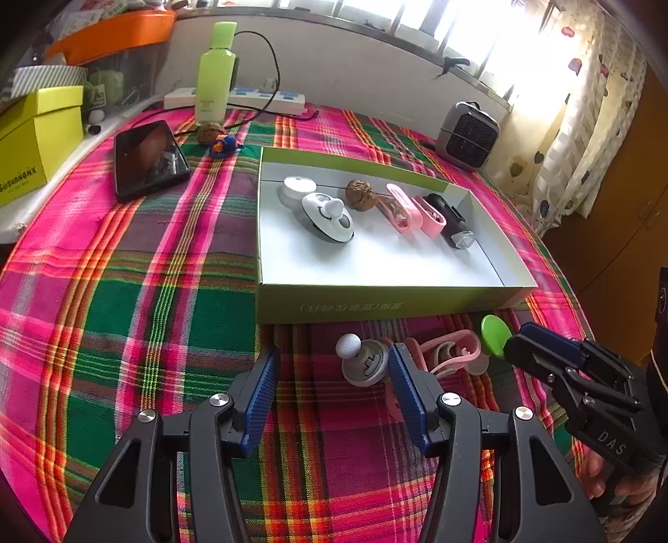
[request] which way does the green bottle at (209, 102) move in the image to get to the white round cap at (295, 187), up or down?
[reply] Down.
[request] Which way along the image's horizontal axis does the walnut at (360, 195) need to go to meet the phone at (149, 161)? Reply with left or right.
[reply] Left.
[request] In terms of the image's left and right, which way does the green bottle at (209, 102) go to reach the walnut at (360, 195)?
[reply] Right.
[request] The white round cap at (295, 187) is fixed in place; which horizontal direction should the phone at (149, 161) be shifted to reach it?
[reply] Right.
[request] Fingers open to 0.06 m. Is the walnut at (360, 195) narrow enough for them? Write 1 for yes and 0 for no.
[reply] 1
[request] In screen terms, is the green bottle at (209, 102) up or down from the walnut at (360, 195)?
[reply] Up.
